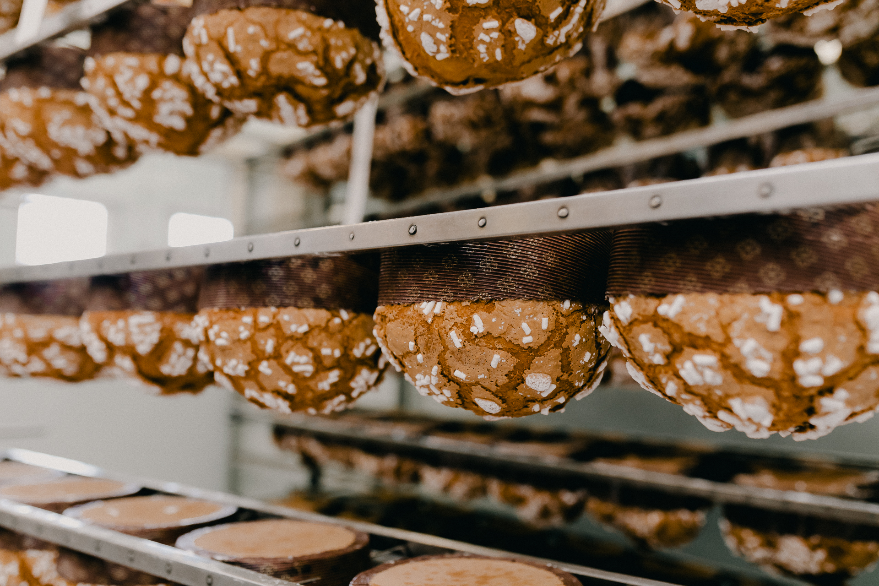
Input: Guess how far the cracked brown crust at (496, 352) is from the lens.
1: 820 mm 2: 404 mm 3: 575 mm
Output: 1
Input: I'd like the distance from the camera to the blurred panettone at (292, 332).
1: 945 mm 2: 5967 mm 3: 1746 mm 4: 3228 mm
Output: 1
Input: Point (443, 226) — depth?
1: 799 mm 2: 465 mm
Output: 1
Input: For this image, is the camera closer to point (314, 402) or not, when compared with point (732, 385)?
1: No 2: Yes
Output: 1
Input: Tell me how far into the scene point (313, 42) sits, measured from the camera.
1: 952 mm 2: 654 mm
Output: 1
